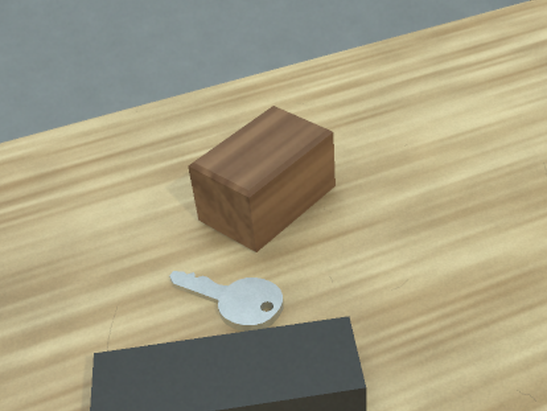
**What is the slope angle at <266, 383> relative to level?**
0°

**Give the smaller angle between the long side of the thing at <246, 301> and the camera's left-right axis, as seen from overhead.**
20°

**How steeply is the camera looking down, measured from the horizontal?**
41°

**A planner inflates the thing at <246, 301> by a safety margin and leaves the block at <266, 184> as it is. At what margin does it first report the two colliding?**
12 millimetres

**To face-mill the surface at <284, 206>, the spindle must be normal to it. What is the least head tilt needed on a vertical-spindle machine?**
90°

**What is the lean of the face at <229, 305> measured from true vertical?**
90°

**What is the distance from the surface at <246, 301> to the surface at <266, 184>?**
37 millimetres

